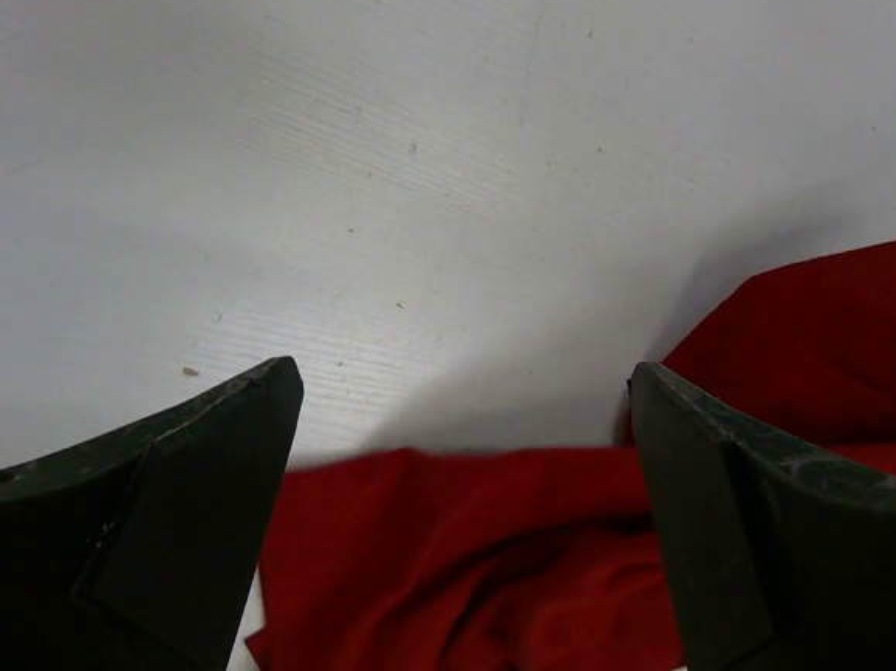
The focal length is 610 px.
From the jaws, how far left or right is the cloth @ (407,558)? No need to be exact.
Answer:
Probably 0.03m to the left.
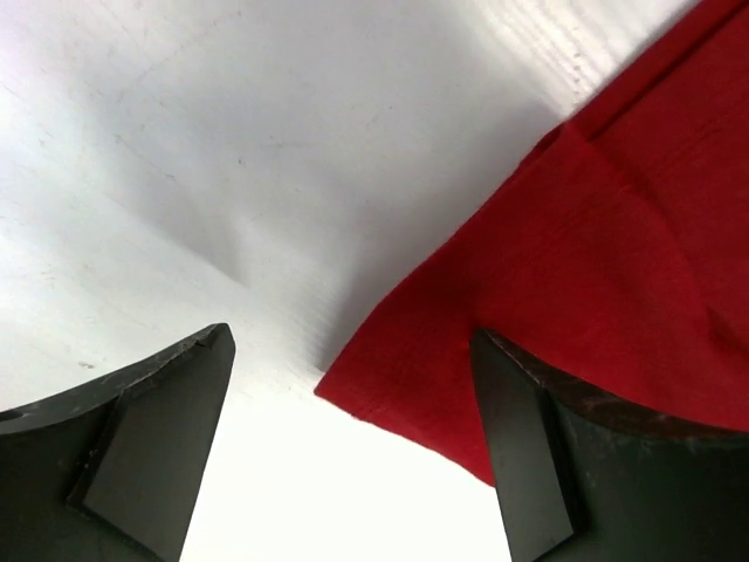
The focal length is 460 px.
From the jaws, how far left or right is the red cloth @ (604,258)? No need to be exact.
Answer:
Probably 0.08m to the right.
